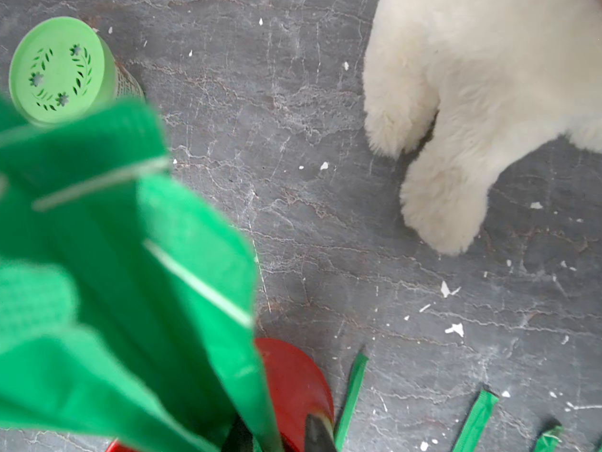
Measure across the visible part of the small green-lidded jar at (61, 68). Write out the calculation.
Actual size ≈ 7.1 cm
Edges: (9, 85), (111, 53)
Apparent size = √((111 - 9)² + (85 - 53)²) = 107 px
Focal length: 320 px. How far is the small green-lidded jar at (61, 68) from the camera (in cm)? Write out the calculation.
Distance = focal length × actual size / apparent size = 320 × 7.1 / 107 = 21.2 cm
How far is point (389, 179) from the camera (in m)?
0.218
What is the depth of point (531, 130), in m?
0.130
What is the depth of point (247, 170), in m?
0.232
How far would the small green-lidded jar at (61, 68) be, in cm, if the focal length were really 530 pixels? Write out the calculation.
Distance = focal length × actual size / apparent size = 530 × 7.1 / 107 = 35.2 cm
